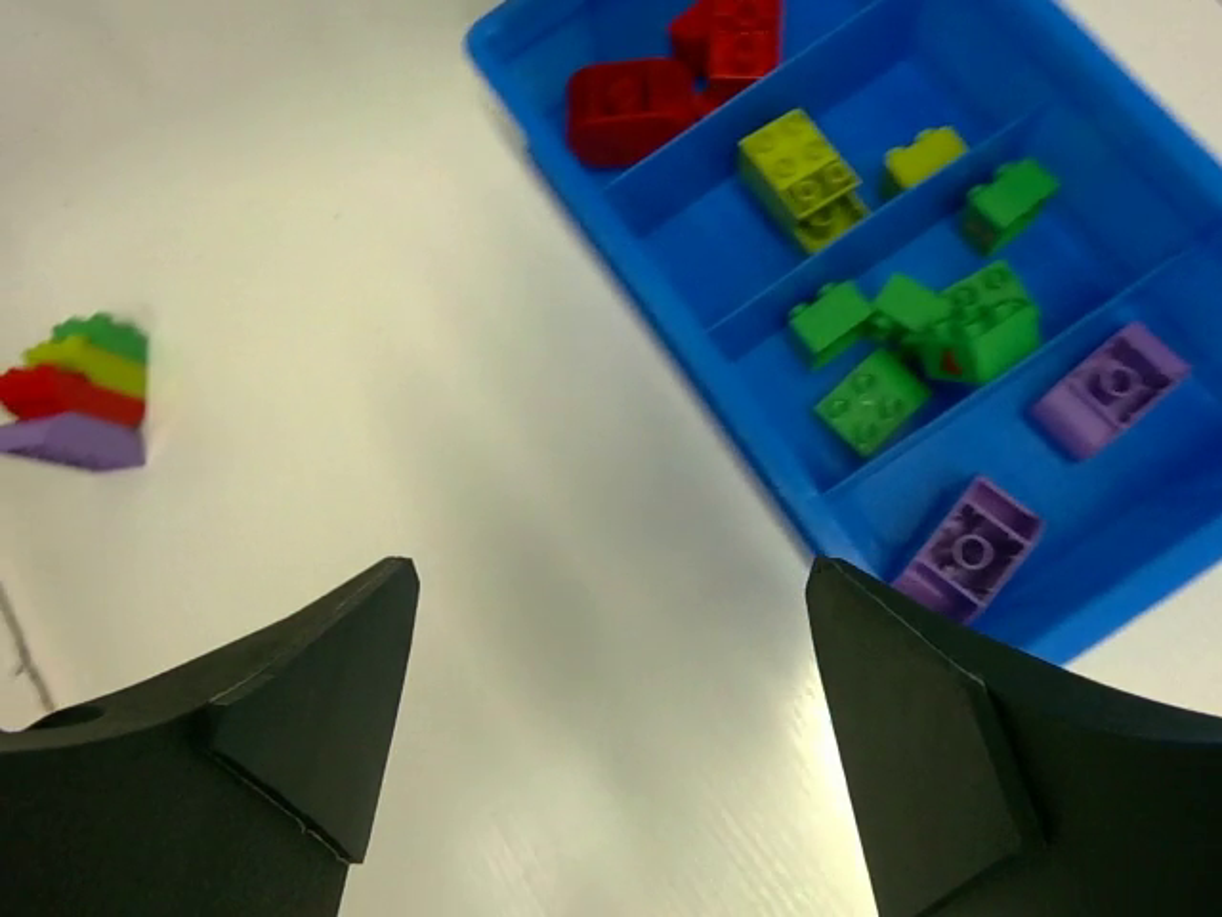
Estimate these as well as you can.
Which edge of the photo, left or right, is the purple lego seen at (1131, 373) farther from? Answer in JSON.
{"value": "left"}
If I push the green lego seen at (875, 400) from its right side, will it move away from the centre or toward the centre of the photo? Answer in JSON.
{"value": "toward the centre"}
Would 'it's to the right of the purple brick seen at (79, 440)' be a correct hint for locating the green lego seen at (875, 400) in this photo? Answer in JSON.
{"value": "yes"}
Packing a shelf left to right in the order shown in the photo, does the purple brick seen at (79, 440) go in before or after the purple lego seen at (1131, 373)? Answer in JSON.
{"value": "before"}
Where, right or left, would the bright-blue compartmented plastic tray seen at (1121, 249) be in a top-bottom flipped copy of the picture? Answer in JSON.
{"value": "right"}
